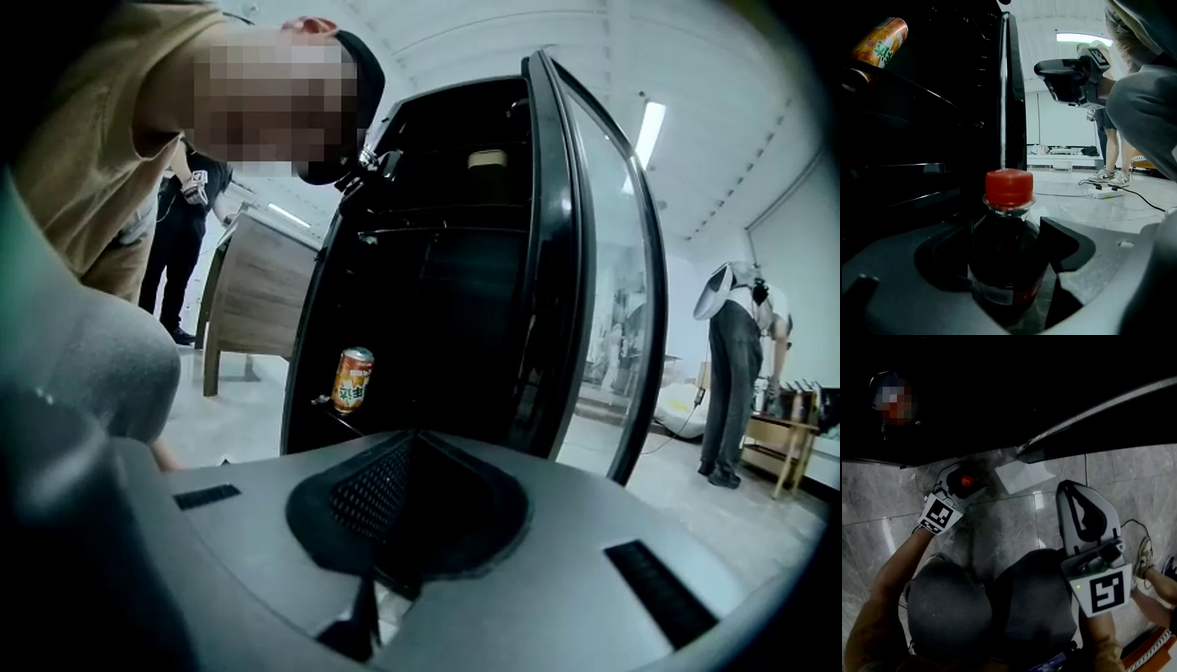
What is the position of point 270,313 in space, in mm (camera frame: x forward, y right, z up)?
(686, -621, 72)

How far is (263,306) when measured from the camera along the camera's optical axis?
2.156 feet

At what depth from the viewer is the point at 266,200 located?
10.352 feet

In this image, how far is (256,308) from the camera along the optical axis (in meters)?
0.635

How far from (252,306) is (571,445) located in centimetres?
181.4

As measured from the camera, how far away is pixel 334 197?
344.2cm

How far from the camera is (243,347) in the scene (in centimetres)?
61.2

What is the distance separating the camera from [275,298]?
0.701 metres

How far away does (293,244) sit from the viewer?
0.716m

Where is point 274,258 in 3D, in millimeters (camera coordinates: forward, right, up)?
(661, -593, 294)

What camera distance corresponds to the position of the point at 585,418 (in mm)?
1784

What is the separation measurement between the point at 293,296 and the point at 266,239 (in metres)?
0.266

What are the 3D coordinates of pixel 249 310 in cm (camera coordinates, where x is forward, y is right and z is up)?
(60.8, -66.1, 7.7)

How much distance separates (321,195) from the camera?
336.5 cm
